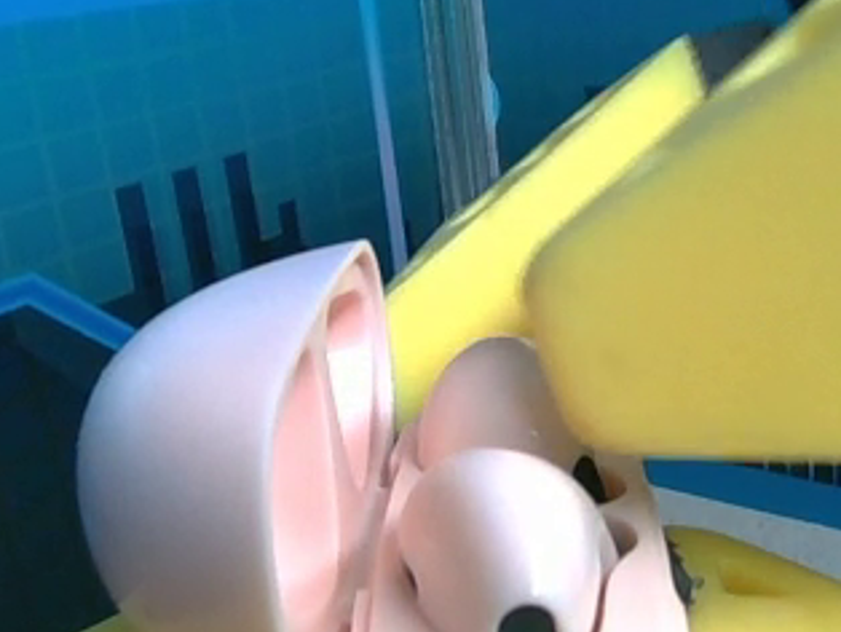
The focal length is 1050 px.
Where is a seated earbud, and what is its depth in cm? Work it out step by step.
Location: (504, 542)
Opposite edges: (397, 532), (600, 592)
Size in pixels = √((600 − 397)² + (592 − 532)²) = 212 px
Real size ≈ 1.3 cm
Depth = focal length × real size ÷ size in pixels = 1050 × 1.3 ÷ 212 = 6.4 cm
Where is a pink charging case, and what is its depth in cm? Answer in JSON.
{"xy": [250, 478], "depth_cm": 5.9}
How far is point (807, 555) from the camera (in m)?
0.695
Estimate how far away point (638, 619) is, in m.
0.061
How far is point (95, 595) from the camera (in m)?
0.644
